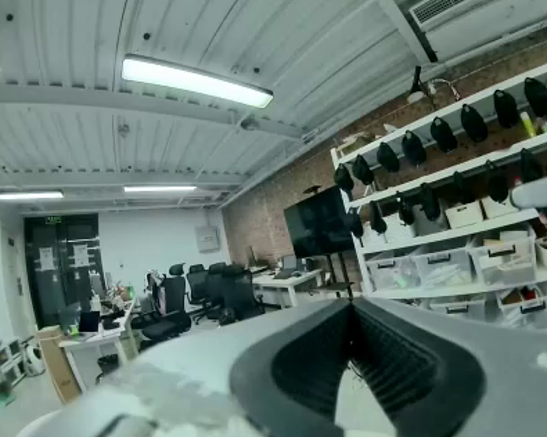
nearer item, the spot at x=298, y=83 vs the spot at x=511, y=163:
The spot at x=511, y=163.
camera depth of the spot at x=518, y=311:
2.1 feet.
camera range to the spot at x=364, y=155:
5.0 feet.
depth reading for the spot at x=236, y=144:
10.2 feet.
